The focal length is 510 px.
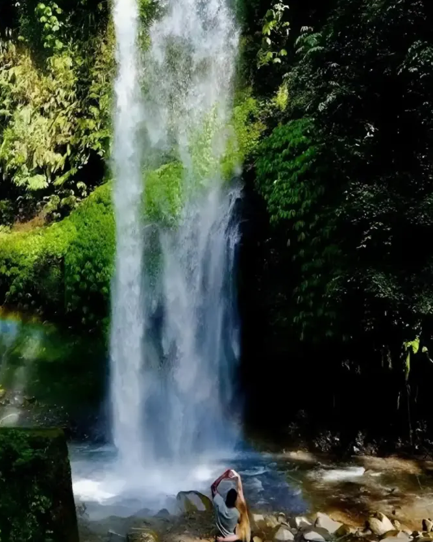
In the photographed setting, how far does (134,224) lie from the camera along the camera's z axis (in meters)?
10.8

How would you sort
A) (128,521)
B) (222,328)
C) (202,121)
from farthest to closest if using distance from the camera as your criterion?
1. (202,121)
2. (222,328)
3. (128,521)

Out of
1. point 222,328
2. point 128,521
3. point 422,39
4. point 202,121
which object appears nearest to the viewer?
point 128,521

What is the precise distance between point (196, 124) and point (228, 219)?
11.4 feet

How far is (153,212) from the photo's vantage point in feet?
34.9

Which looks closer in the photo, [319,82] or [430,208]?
[430,208]

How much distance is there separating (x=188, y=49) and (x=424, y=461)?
1045cm

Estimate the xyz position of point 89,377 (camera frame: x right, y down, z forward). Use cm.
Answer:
(-268, 225, 1074)

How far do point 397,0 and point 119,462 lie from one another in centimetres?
831

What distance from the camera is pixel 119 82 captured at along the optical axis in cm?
1295

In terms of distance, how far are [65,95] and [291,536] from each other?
11.6m

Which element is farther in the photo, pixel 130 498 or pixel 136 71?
pixel 136 71

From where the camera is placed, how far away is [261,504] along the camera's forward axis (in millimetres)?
6641

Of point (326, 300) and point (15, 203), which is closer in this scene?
point (326, 300)

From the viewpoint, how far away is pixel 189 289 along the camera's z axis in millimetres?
9843

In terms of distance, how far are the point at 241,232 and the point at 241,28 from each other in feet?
18.7

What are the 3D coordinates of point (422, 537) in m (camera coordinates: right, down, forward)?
(2.16, 2.79, 5.40)

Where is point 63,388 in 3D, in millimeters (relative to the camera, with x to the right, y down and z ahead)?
(-3292, 2516, 10876)

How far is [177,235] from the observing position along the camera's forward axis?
10.3 m

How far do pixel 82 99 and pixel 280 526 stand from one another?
11.1m

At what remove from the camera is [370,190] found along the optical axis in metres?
7.33

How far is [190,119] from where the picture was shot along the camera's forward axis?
1234 cm

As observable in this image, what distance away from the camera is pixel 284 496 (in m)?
6.89
